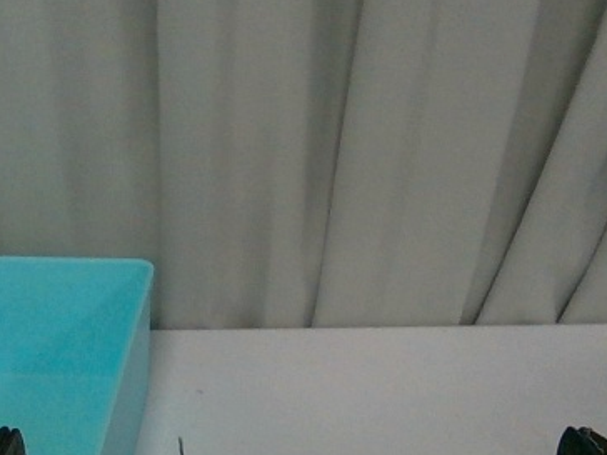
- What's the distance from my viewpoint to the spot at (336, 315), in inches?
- approximately 22.0 inches
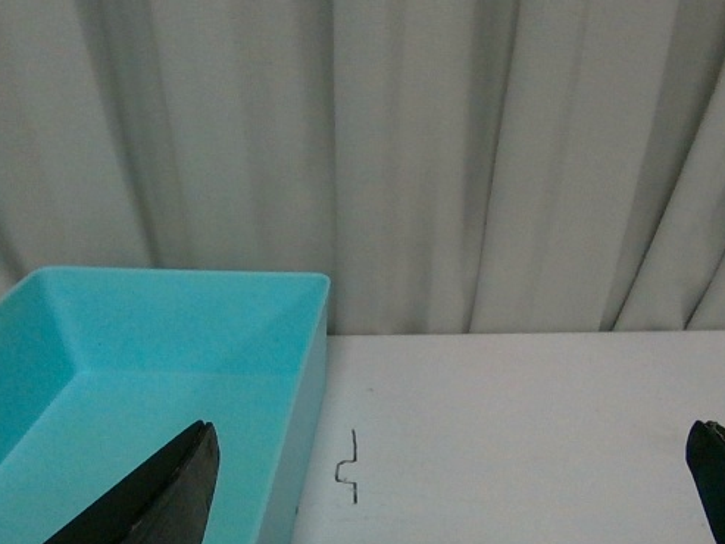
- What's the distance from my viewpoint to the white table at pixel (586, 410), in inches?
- approximately 18.2 inches
